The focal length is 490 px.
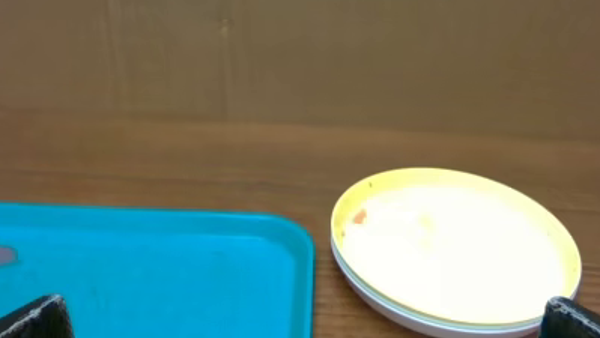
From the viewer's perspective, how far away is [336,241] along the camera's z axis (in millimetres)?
377

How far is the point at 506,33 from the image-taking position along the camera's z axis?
0.565 m

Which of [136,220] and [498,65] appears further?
[498,65]

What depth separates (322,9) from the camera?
57.8 centimetres

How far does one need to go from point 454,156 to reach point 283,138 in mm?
202

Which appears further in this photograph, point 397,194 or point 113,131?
point 113,131

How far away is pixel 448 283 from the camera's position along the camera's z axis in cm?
36.4

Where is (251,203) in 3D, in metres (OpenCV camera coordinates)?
(-0.046, 0.033, 0.469)

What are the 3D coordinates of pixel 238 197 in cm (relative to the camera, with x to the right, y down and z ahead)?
(-6.0, 2.7, 48.0)

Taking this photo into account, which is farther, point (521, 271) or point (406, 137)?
point (406, 137)

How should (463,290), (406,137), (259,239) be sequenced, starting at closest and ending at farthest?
(463,290) → (259,239) → (406,137)

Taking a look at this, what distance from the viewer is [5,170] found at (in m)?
0.524

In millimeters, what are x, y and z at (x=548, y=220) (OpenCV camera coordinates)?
(203, 42, 399)

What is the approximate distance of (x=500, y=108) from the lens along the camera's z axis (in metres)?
0.607

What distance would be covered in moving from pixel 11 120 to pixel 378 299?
0.556m

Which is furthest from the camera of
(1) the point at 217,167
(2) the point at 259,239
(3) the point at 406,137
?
(3) the point at 406,137

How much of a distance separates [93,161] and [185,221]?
0.184 metres

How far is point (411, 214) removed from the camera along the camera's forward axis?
43.6cm

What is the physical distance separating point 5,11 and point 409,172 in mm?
555

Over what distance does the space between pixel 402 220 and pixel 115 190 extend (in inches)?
11.12

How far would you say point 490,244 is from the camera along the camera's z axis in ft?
1.328

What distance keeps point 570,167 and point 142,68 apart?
21.01 inches

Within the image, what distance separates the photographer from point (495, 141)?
23.36 inches
